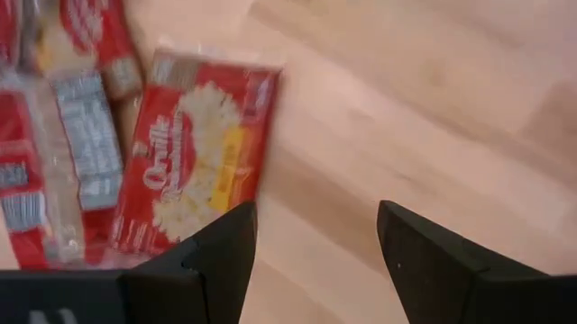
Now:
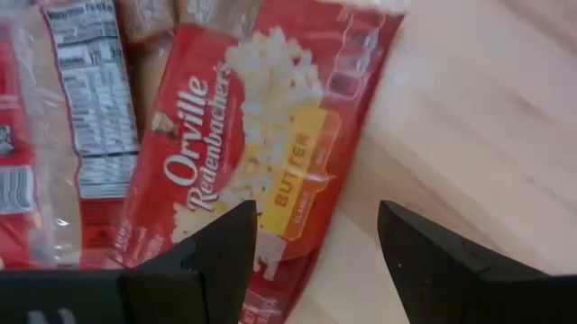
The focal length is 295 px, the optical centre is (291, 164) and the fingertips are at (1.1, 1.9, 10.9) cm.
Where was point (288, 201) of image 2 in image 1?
[226, 188]
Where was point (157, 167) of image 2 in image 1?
[138, 178]
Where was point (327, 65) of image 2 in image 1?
[241, 102]
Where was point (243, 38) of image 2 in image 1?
[189, 90]
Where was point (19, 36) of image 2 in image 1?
[32, 100]
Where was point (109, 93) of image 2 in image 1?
[99, 132]
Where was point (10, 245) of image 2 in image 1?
[30, 251]
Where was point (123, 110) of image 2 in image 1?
[111, 142]
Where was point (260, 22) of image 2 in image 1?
[198, 80]
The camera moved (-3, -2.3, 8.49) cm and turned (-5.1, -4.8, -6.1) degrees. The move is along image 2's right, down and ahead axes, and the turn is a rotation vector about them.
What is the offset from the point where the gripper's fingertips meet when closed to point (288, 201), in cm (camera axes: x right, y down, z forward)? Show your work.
In image 1: (226, 188)
Lens distortion: small
Without the rotation = (226, 188) rotated by (5.1, 4.8, 6.1) degrees = (251, 156)
Shift in y = 156 - 201 = -45 px
Pixels from centre = 156 - 164 = -8 px
Depth = (focal length · move down - pixels from centre · move ahead) / shift = (295 · (-2.3) - (-8) · 8.49) / (-45) = (-678.5 - (-67.92)) / (-45) = -610.58 / (-45) = 13.6 cm
Right of the camera = (x - centre x) · depth / focal length = (288 - 291) · 13.6 / 295 = -0.1 cm
Down from the camera = (y - centre y) · depth / focal length = (201 - 164) · 13.6 / 295 = 1.7 cm
Offset = (right, down, depth) - fingertips = (-0.1, 1.7, 13.6) - (1.1, 1.9, 10.9) = (-1.2, -0.2, 2.7) cm
Would closing now pinch that exact spot? no
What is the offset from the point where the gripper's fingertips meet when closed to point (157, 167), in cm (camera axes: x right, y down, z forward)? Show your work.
In image 1: (138, 178)
Lens distortion: small
Without the rotation = (138, 178) rotated by (5.1, 4.8, 6.1) degrees = (169, 137)
Shift in y = 137 - 167 = -30 px
Pixels from centre = 137 - 164 = -27 px
Depth = (focal length · move down - pixels from centre · move ahead) / shift = (295 · (-2.3) - (-27) · 8.49) / (-30) = (-678.5 - (-229.23)) / (-30) = -449.27 / (-30) = 15.0 cm
Right of the camera = (x - centre x) · depth / focal length = (157 - 291) · 15.0 / 295 = -6.8 cm
Down from the camera = (y - centre y) · depth / focal length = (167 - 164) · 15.0 / 295 = 0.2 cm
Offset = (right, down, depth) - fingertips = (-6.8, 0.2, 15.0) - (1.1, 1.9, 10.9) = (-7.9, -1.7, 4.1) cm
Would closing now pinch that exact spot? no
